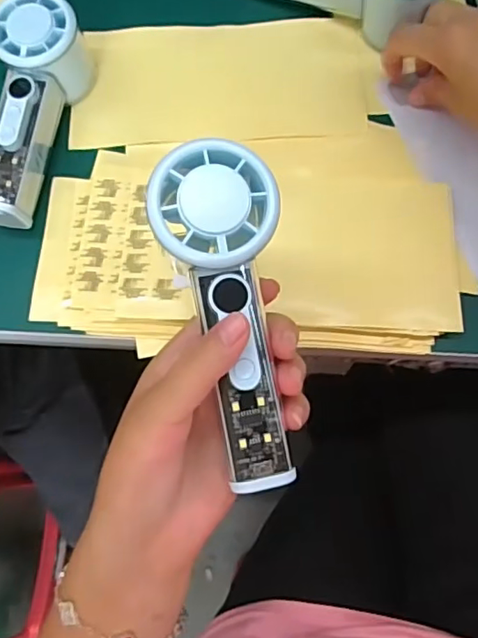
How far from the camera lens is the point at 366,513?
51.4cm

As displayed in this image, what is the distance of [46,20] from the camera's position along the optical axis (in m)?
0.361

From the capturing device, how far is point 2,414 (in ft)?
2.059

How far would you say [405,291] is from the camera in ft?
1.190

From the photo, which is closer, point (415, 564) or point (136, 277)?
point (136, 277)

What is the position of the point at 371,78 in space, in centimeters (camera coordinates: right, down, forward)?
(9.9, -18.1, 40.9)

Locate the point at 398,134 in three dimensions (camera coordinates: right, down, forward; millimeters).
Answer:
(116, -134, 396)

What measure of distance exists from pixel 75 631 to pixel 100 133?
1.027 feet

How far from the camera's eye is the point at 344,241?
38.1cm

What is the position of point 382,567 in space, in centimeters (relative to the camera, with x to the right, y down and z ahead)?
(12.4, 21.3, 49.5)

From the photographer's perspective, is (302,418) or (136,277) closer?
(302,418)

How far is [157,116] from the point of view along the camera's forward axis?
413 millimetres

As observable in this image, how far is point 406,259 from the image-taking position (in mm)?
369

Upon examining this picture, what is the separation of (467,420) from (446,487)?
6.1 cm

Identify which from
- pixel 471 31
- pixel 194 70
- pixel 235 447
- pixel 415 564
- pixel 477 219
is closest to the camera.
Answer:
pixel 235 447

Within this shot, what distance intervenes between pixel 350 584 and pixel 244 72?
1.438 ft

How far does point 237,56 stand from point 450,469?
0.384m

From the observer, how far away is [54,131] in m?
0.393

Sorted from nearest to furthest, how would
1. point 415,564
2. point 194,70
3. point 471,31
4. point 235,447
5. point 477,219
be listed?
1. point 235,447
2. point 471,31
3. point 477,219
4. point 194,70
5. point 415,564

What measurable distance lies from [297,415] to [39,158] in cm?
25.5

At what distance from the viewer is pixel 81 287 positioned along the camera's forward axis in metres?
0.365

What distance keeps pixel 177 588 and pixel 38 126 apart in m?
0.297
